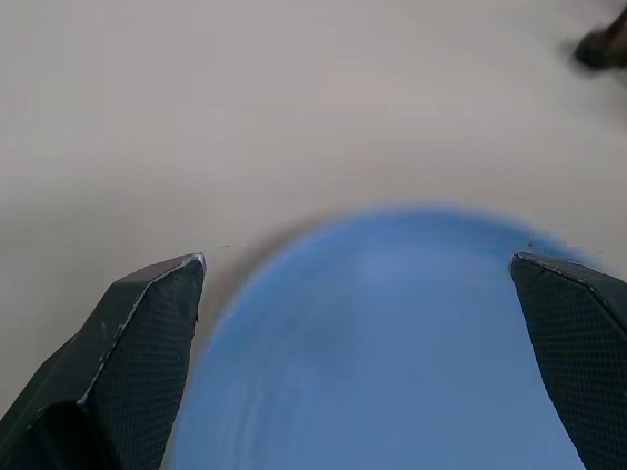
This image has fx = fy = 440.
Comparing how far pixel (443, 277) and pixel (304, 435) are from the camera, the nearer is pixel (304, 435).
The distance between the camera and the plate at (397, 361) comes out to 163 millimeters.
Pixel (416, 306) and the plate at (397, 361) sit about 25 millimeters from each other.
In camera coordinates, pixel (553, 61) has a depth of 302 millimeters.
